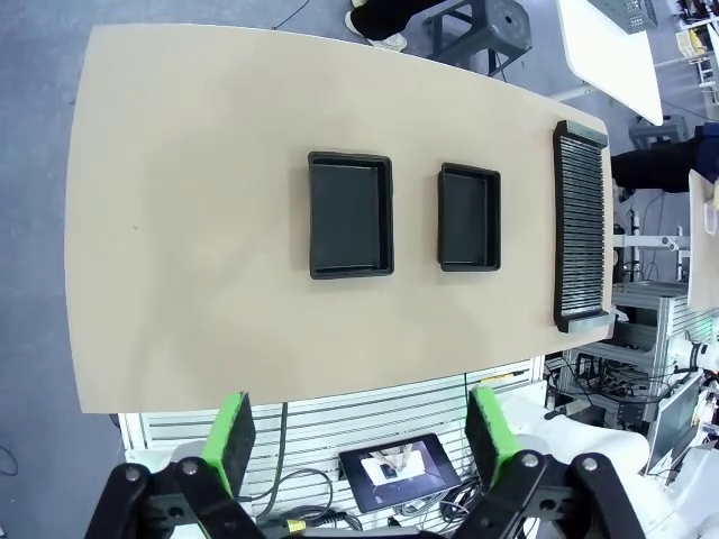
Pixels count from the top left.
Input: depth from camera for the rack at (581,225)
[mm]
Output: Estimated at 845 mm.
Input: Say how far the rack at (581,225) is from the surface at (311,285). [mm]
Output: Close to 648 mm.
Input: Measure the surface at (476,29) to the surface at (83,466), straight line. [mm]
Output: That's roughly 2334 mm.
